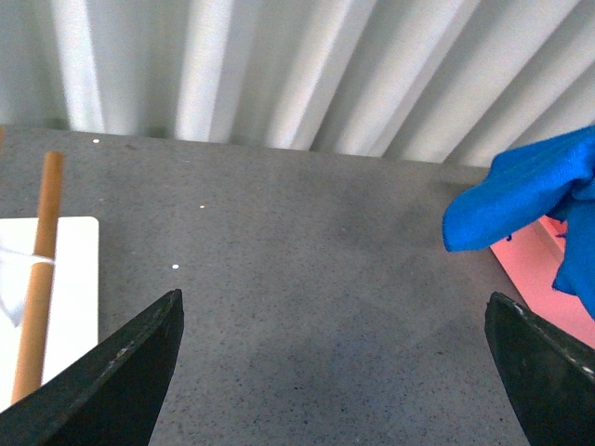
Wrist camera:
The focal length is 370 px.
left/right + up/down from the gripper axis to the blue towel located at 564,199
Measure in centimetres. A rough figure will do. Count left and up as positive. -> [-23, -7]
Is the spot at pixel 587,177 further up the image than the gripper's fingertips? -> yes
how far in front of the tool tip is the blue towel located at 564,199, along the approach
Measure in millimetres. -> 221
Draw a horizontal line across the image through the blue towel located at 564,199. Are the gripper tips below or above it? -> below
